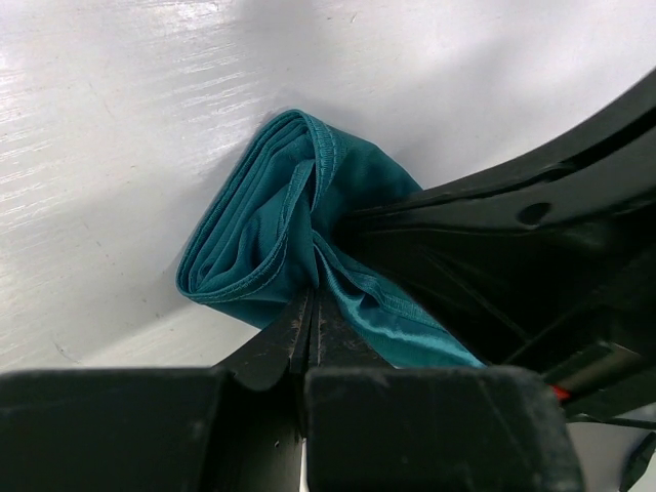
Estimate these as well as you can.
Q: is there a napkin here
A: yes
